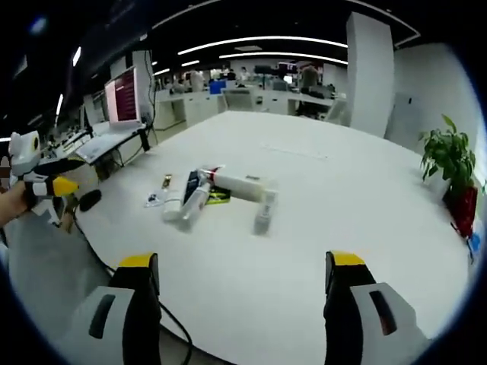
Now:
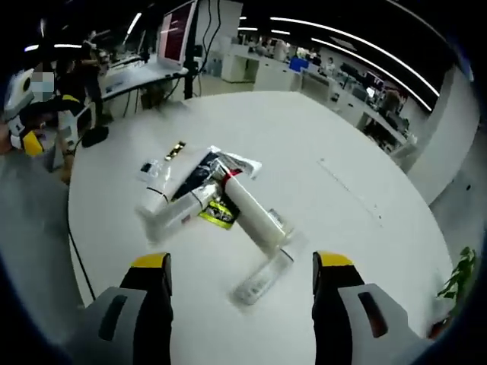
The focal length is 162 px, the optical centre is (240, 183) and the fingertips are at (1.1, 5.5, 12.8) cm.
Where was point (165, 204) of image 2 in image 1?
[183, 205]
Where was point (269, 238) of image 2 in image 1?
[256, 192]
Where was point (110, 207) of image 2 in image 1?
[139, 230]
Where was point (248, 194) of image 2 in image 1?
[229, 177]
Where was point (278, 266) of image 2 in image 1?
[270, 200]
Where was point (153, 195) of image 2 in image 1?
[173, 202]
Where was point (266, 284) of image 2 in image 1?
[270, 208]
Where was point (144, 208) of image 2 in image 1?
[171, 212]
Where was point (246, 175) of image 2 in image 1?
[222, 169]
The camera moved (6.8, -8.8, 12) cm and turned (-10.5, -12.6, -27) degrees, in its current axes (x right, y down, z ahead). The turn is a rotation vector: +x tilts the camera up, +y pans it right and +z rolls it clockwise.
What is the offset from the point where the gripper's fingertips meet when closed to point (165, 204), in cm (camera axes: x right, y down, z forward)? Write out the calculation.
In image 1: (183, 205)
Lens distortion: small
With the camera's turn undone = (183, 205) rotated by (10.5, 12.6, 27) degrees = (223, 157)
Parallax in x = 223 - 165 = 58 px
Pixels from centre = 223 - 240 = -17 px
Depth = (focal length · move right - pixels from centre · move ahead) / parallax = (162 · 6.8 - (-17) · 12) / 58 = (1101.6 - (-204)) / 58 = 1305.6 / 58 = 22.5 cm
Right of the camera ≈ -11.4 cm
Down from the camera ≈ 3.3 cm
From the fingertips = (right, down, depth) - fingertips = (-11.4, 3.3, 22.5) - (1.1, 5.5, 12.8) = (-12.5, -2.2, 9.7) cm
Between the fingers? no
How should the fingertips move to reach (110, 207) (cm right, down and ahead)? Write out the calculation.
In image 1: (139, 230)
Lens distortion: too large to triangulate
Depth by eye ≈ 21.5 cm
Right of the camera ≈ -22.9 cm
Down from the camera ≈ 4.2 cm
From the fingertips = (right, down, depth) - fingertips = (-22.9, 4.2, 21.5) - (1.1, 5.5, 12.8) = (-24.0, -1.3, 8.7) cm
Between the fingers? no
